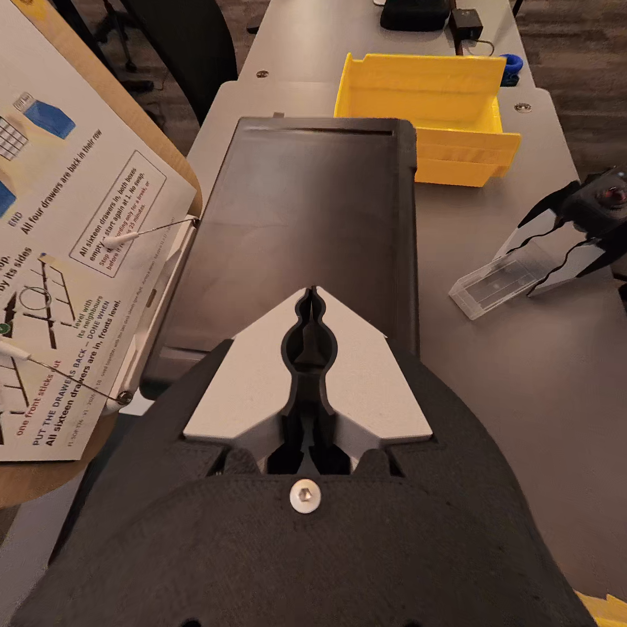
Checking the spot at (84, 428) against the spot at (545, 141), the one with less depth is the spot at (84, 428).
The segment joining the printed instruction sheet @ (68, 258) and the yellow bin @ (424, 115) has a length of 0.66 m.
From the viewpoint of this photo, the spot at (154, 534) is 0.05 m away.
Going straight from the spot at (225, 215) to the spot at (18, 78) covers 0.16 m.
